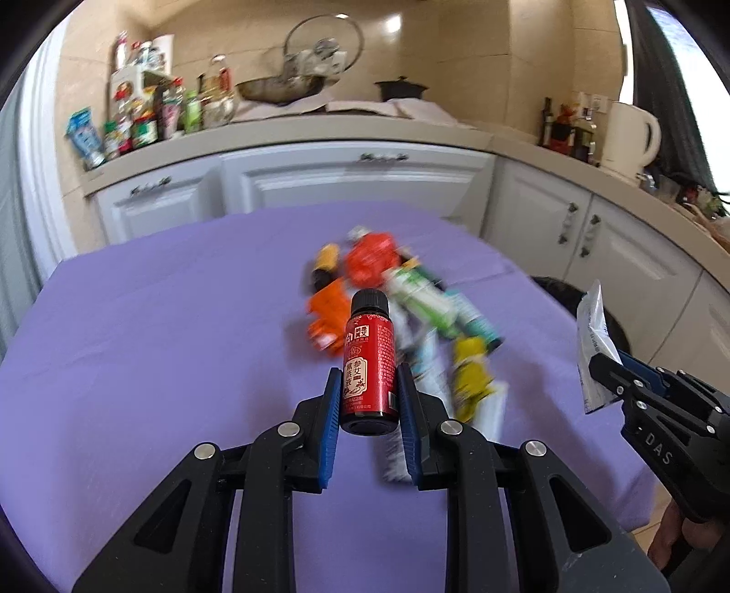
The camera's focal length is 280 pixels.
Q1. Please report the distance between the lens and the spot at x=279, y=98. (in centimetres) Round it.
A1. Its depth is about 65 cm.

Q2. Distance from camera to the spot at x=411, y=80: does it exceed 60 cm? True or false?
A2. true

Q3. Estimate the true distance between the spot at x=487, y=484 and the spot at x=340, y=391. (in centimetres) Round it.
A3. I get 7 cm.

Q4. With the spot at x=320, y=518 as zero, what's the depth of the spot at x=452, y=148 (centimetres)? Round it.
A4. Looks like 56 cm.

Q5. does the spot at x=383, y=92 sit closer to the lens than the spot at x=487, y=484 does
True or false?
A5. false

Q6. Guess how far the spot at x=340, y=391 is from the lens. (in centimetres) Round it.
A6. I'd say 11 cm.

